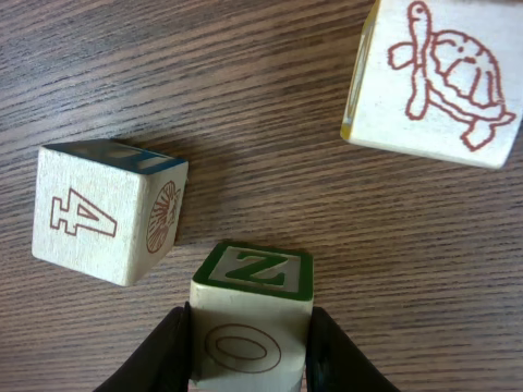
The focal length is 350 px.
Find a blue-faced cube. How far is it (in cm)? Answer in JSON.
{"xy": [111, 184], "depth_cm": 8.3}
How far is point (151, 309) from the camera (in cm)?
12.5
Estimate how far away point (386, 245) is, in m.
0.105
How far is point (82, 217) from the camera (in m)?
0.086
